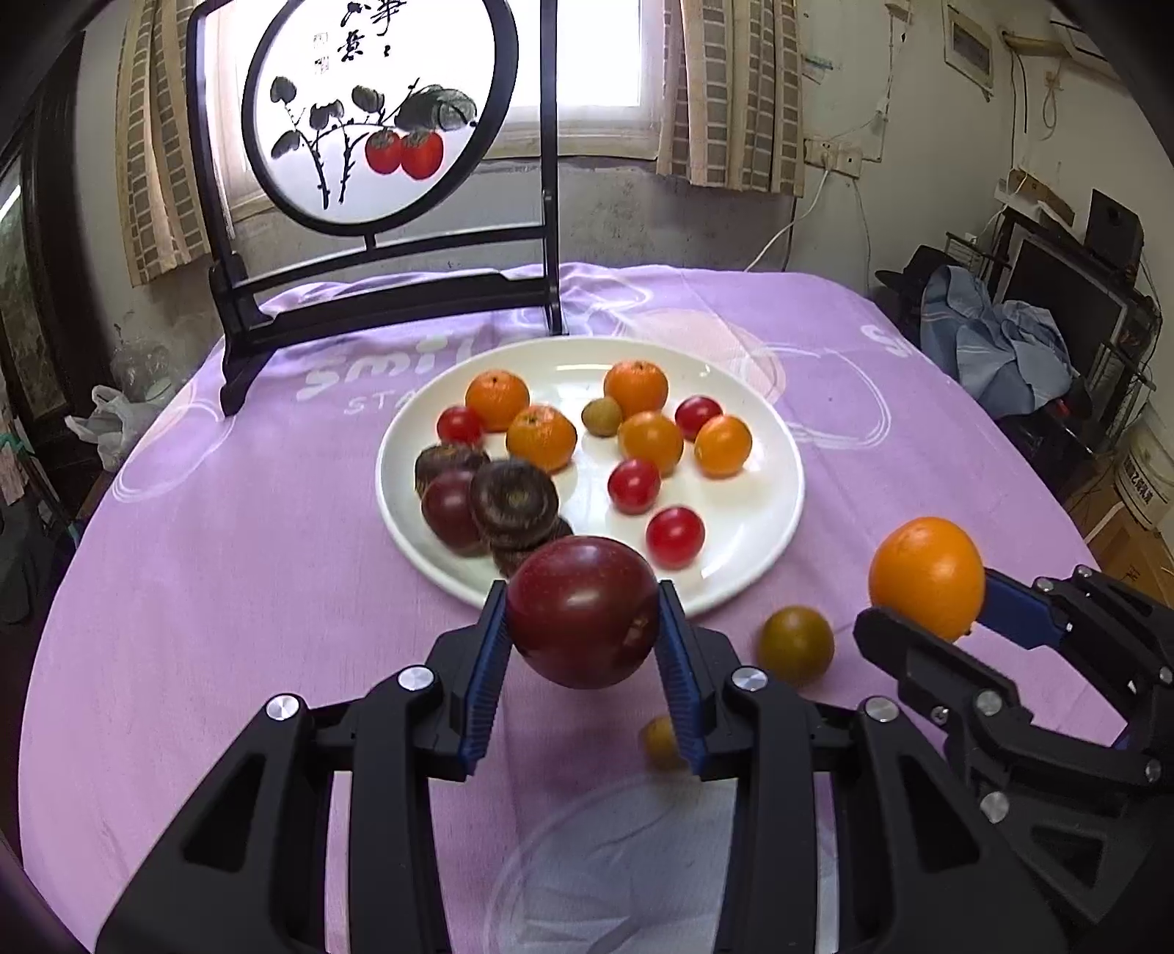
Query: Does moving the greenish-orange fruit @ <796, 645> a short way to the right in the image take it farther from the dark red tomato @ <584, 609>?
Result: Yes.
Query: If the arm picks up objects in order from the right of the image to the left, which does it grab first, the greenish-orange fruit @ <796, 645> or the dark red tomato @ <584, 609>?
Result: The greenish-orange fruit.
